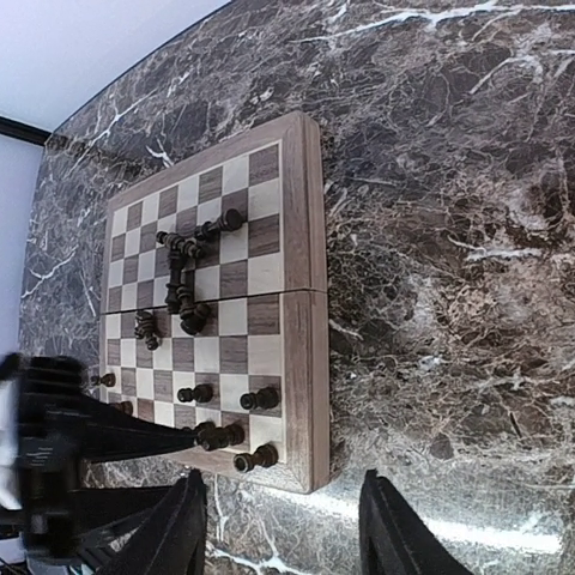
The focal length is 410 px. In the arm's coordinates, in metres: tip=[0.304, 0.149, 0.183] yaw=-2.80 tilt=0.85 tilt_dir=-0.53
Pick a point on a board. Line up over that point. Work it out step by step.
Board: pixel (261, 276)
Where the gripper would land: (451, 409)
Offset right in the image: about -0.129 m
Offset up in the image: about 0.096 m
Image right, in the arm's axes = (cos(yaw), sin(yaw)) = (cos(-2.80), sin(-2.80)) = (-0.942, -0.335)
Image up, in the arm's axes = (-sin(yaw), cos(yaw)) = (0.335, -0.942)
Move = offset right * image right + offset up * image up = -0.129 * (-0.942, -0.335) + 0.096 * (0.335, -0.942) = (0.154, -0.047) m
Target = tip + move = (0.304, 0.149) + (0.154, -0.047) = (0.458, 0.102) m
Length of the move = sqrt(0.154^2 + (-0.047)^2) = 0.161 m
Lined up already (within 0.02 m)? 0.161 >= 0.02, so no
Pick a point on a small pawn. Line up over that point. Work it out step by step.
Small pawn: pixel (266, 455)
Where the gripper would land: (451, 409)
Offset right in the image: about -0.122 m
Offset up in the image: about -0.034 m
Image right, in the arm's axes = (cos(yaw), sin(yaw)) = (cos(-2.80), sin(-2.80)) = (-0.942, -0.335)
Image up, in the arm's axes = (-sin(yaw), cos(yaw)) = (0.335, -0.942)
Move = offset right * image right + offset up * image up = -0.122 * (-0.942, -0.335) + (-0.034) * (0.335, -0.942) = (0.104, 0.073) m
Target = tip + move = (0.304, 0.149) + (0.104, 0.073) = (0.408, 0.222) m
Length of the move = sqrt(0.104^2 + 0.073^2) = 0.127 m
Lined up already (within 0.02 m)? 0.127 >= 0.02, so no
